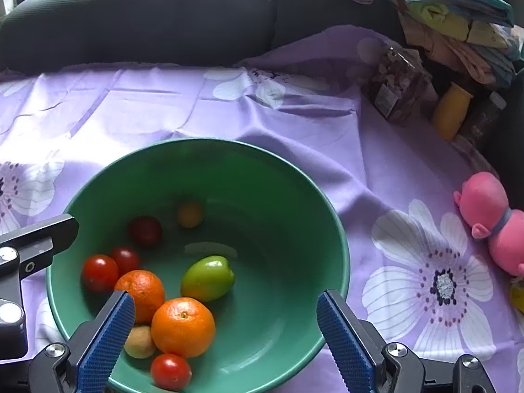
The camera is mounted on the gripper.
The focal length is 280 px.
The width across the green fruit works out to 4.4 cm.
From the camera's viewpoint, the farther of the green bowl and the green fruit is the green bowl.
From where the picture was taken, the yellow bottle is about 41.0 cm away.
